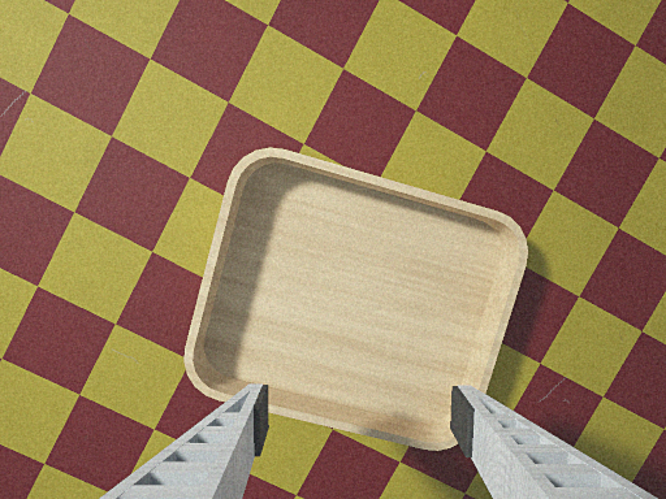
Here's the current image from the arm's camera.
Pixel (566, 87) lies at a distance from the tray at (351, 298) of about 0.14 metres.
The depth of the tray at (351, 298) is 0.17 metres.
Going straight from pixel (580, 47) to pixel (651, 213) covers 0.09 metres.
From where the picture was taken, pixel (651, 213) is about 0.18 metres away.
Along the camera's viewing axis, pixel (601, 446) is 0.18 metres out.
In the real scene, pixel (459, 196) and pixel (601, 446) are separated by 0.15 metres, point to point.
